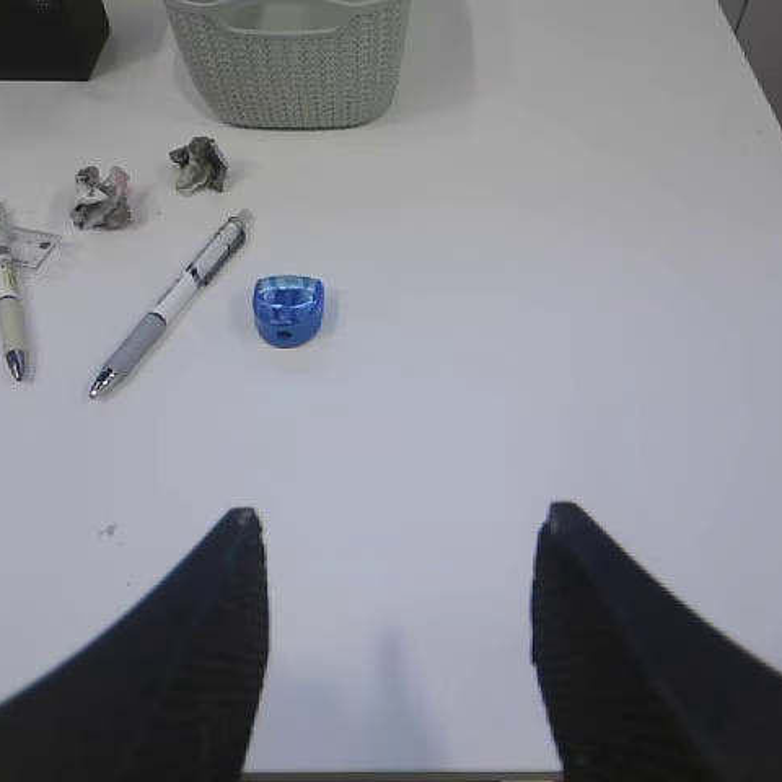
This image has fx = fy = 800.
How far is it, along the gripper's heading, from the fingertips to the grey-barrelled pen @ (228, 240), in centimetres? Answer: 35.3 centimetres.
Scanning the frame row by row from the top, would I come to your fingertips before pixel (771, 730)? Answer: Yes.
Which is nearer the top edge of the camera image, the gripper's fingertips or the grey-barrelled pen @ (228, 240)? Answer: The grey-barrelled pen @ (228, 240).
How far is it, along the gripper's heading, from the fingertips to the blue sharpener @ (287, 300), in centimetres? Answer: 30.3 centimetres.
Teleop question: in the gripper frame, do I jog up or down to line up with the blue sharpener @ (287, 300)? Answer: Down.
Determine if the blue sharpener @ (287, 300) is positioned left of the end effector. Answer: Yes.
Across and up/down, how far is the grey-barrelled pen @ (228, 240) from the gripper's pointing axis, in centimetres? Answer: Left 9.0 centimetres and down 5.5 centimetres.
